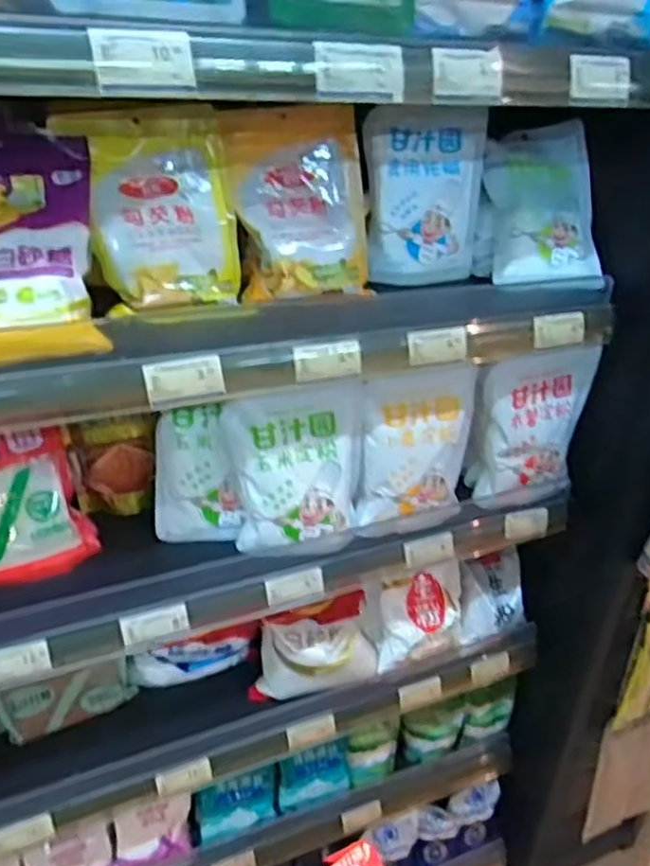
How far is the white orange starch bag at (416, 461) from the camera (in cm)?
82.8
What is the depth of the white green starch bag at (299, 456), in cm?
77.8
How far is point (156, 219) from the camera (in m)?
0.646
